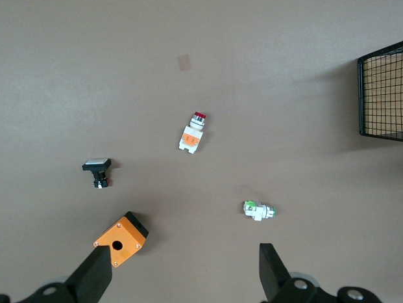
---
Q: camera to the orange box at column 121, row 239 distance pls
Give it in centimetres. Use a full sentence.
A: The estimated depth of the orange box at column 121, row 239 from the camera is 50.9 centimetres.
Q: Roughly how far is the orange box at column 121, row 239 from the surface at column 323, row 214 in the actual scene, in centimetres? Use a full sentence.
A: The direct distance between the orange box at column 121, row 239 and the surface at column 323, row 214 works out to 43.7 centimetres.
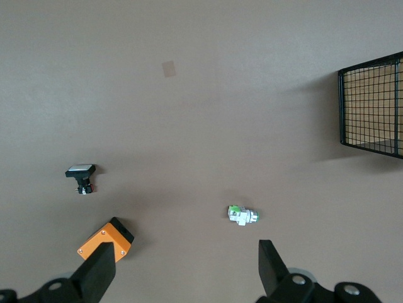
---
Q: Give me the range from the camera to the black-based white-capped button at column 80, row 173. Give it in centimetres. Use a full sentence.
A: Along the camera's viewing axis, the black-based white-capped button at column 80, row 173 is 49.2 centimetres out.
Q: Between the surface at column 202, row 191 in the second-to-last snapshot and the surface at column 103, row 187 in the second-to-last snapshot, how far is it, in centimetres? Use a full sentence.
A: The straight-line distance between the surface at column 103, row 187 in the second-to-last snapshot and the surface at column 202, row 191 in the second-to-last snapshot is 21.6 centimetres.
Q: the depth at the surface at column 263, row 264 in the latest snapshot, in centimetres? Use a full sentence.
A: The surface at column 263, row 264 in the latest snapshot has a depth from the camera of 13.6 centimetres.
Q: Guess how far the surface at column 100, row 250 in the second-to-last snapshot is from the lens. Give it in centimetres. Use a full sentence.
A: The distance between the lens and the surface at column 100, row 250 in the second-to-last snapshot is 13.9 centimetres.
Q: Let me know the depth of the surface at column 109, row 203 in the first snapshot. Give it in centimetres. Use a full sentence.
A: The surface at column 109, row 203 in the first snapshot appears at a camera distance of 56.4 centimetres.
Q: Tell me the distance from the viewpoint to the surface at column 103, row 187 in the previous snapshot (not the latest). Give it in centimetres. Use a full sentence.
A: From where the picture was taken, the surface at column 103, row 187 in the previous snapshot (not the latest) is about 54.5 centimetres away.
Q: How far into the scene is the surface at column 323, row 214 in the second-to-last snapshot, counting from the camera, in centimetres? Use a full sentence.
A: The surface at column 323, row 214 in the second-to-last snapshot has a depth from the camera of 54.9 centimetres.
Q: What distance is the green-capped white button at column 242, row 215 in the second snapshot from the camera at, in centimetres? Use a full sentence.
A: The green-capped white button at column 242, row 215 in the second snapshot appears at a camera distance of 51.6 centimetres.
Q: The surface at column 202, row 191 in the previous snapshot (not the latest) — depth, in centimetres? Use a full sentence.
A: From the lens, the surface at column 202, row 191 in the previous snapshot (not the latest) is about 55.2 centimetres away.
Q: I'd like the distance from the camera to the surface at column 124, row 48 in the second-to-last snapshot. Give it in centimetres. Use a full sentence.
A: Along the camera's viewing axis, the surface at column 124, row 48 in the second-to-last snapshot is 50.9 centimetres out.
